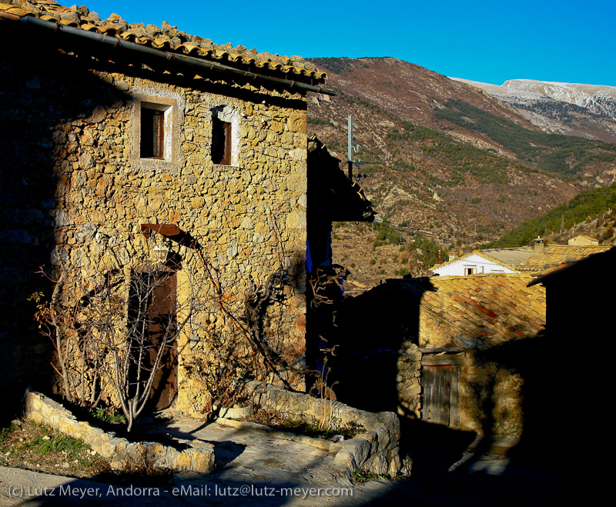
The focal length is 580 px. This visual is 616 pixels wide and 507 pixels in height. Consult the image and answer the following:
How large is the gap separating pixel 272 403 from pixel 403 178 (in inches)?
1400

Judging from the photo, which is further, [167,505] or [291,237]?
[291,237]

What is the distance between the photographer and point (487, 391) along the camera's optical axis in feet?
43.8

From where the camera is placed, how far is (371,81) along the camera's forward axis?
67750mm

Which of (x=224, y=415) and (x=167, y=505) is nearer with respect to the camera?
(x=167, y=505)

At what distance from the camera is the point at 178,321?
8.05 m

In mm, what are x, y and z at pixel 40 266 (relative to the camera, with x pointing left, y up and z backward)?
(3176, -155, -6832)

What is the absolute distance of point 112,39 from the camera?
22.9 feet

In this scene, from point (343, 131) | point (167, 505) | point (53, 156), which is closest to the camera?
point (167, 505)

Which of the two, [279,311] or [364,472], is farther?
[279,311]

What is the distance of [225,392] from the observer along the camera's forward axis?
823 cm

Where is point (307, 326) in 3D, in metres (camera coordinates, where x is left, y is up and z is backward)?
(0.01, -1.23, -9.66)

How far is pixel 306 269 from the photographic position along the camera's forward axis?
30.2 ft

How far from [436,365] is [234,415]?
6967mm

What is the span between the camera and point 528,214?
140ft

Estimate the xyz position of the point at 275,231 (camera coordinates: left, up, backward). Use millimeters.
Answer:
(503, 331, -8844)

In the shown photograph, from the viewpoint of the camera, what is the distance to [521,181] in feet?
155

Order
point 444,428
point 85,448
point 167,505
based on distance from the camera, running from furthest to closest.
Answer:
1. point 444,428
2. point 85,448
3. point 167,505

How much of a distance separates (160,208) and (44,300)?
1.87 meters

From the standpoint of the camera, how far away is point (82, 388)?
701 cm

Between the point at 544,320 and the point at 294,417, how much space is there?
34.9ft

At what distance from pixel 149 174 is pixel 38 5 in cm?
237

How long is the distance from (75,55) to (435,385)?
1046cm
